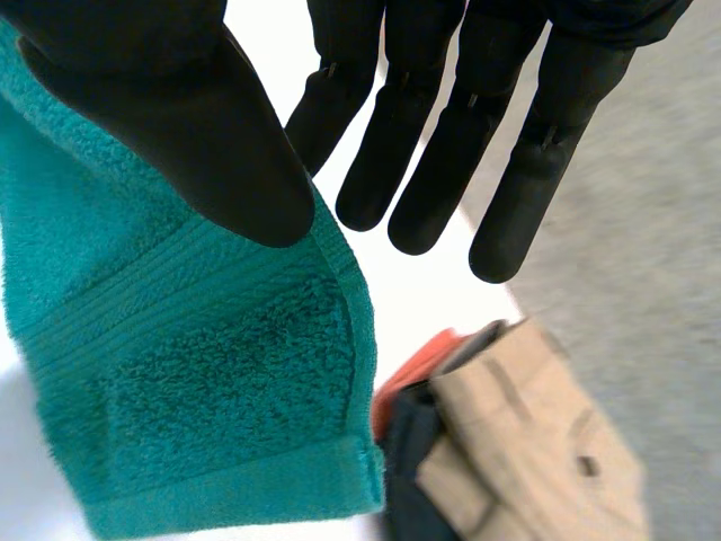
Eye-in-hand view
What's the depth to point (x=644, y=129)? Depth: 54.8 cm.
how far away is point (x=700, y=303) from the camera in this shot I'd say 56.4 cm.
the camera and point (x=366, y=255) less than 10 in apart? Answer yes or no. No
